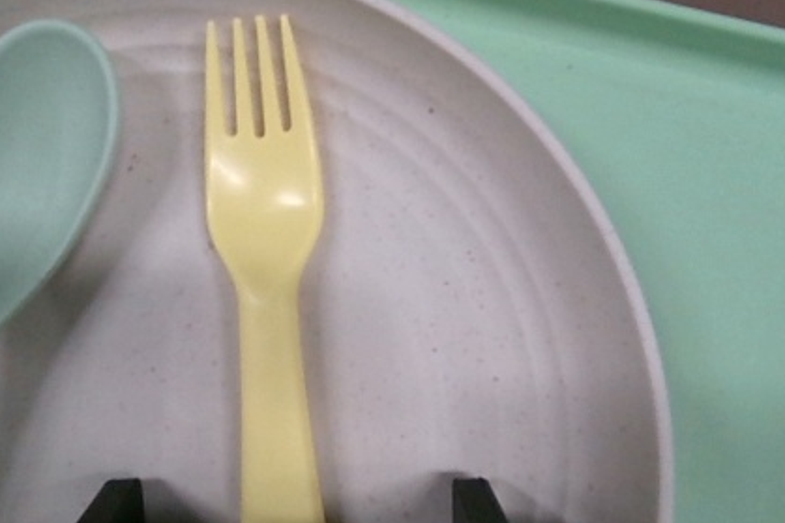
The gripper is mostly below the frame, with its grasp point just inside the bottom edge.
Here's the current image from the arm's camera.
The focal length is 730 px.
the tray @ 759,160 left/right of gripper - right
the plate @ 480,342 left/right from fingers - right 3.9 cm
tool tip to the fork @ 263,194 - 7.1 cm
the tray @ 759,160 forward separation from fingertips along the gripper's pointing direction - 0.9 cm
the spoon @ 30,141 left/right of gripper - left
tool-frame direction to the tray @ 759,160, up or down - up
